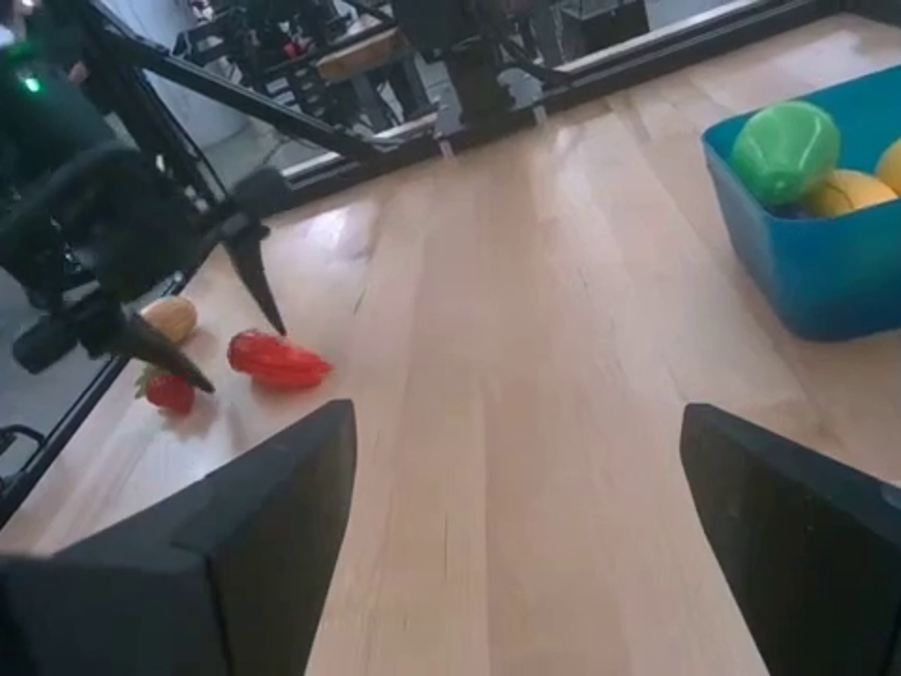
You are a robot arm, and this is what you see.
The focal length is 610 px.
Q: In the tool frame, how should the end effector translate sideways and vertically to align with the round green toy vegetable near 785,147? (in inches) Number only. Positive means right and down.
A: [5.5, -1.5]
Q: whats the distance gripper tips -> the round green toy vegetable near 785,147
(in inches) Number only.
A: 10.0
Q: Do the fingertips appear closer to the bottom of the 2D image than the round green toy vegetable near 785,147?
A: yes
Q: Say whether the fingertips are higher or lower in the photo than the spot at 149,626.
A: higher
